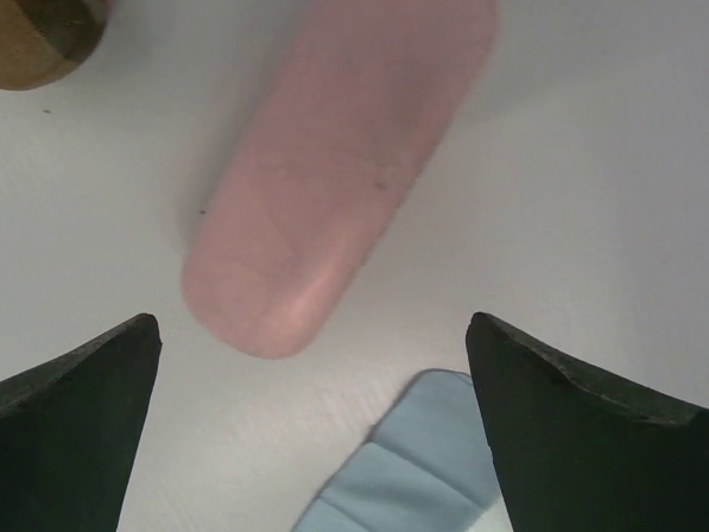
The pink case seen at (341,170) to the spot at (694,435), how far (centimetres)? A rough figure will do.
13

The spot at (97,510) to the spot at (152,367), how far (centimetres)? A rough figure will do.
4

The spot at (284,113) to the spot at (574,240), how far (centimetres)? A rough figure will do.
13

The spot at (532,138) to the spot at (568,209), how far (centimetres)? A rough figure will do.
3

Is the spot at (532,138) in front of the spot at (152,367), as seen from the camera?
nope

